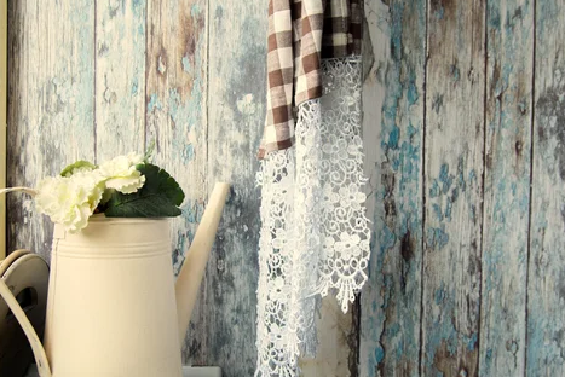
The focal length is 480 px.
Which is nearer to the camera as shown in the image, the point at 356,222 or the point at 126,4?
the point at 356,222

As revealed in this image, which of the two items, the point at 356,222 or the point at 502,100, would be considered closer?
the point at 356,222

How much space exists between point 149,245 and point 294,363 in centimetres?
32

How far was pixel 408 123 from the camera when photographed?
1.05 m

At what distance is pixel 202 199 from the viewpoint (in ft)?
3.45

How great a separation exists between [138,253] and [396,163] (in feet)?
1.87

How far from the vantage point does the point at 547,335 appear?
103 centimetres

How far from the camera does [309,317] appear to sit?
0.88m

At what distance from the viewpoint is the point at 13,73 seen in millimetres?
1063

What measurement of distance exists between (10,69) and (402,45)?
2.75ft

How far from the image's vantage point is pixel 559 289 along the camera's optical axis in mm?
1026

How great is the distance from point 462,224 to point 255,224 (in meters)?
0.45

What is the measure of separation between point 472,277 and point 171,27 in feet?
2.78

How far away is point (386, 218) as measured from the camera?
1.05 metres

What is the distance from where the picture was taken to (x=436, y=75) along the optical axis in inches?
41.0

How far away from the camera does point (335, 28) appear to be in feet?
2.80

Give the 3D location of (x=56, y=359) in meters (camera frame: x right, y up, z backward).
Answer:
(-0.35, -0.27, -0.77)

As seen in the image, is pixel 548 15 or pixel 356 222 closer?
pixel 356 222

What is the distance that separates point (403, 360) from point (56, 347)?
2.26ft

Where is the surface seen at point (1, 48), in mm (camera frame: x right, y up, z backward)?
(-579, 288, -1036)

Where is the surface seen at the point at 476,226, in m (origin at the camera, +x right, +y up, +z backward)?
(0.42, -0.08, -1.04)
